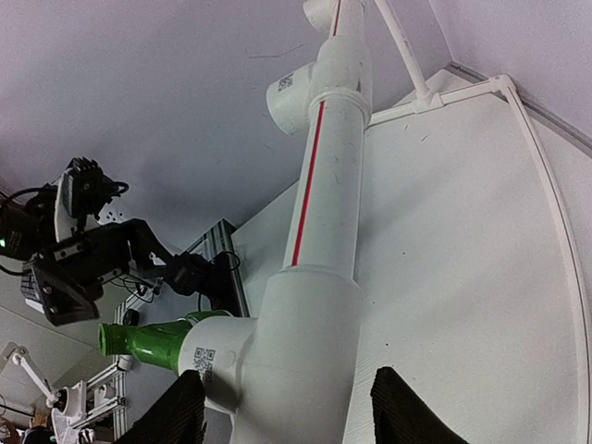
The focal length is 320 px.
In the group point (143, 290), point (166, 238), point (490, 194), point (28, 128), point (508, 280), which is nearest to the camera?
point (508, 280)

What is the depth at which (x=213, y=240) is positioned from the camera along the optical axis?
83.2cm

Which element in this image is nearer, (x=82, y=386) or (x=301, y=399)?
(x=301, y=399)

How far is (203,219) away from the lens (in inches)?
32.12

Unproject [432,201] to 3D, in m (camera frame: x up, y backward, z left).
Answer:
(0.039, -0.527, -0.254)

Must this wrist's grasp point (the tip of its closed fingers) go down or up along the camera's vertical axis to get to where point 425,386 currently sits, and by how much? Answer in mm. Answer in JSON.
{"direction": "down", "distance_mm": 178}

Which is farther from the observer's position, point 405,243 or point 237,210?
point 237,210

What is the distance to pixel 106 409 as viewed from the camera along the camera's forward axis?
737 millimetres

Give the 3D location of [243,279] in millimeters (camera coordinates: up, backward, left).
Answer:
(-130, -717, 104)

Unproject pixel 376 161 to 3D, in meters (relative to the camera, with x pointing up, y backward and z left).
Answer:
(0.132, -0.658, -0.186)

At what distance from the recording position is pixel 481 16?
1.499ft

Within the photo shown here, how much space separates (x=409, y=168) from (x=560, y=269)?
1.131ft

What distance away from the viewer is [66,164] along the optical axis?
0.600 meters

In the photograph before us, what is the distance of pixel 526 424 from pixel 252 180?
0.737m

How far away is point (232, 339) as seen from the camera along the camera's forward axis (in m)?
0.097

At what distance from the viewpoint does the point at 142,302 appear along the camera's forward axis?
3.042ft

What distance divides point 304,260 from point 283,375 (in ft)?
0.124

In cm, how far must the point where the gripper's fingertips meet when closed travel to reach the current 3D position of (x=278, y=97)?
14.8

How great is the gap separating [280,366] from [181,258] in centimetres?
57.8

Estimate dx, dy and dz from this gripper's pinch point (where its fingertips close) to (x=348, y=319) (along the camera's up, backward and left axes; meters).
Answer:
(0.021, -0.001, -0.016)

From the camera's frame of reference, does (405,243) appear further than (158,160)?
No

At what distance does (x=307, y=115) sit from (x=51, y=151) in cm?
68.9

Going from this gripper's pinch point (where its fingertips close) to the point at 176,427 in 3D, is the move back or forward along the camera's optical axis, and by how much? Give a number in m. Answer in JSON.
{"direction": "back", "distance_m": 0.035}

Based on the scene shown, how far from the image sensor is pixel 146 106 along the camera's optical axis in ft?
1.924

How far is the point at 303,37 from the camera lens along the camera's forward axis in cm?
58.5

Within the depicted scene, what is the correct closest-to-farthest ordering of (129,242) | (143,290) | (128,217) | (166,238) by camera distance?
(129,242)
(128,217)
(166,238)
(143,290)

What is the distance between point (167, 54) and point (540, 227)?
71.9cm
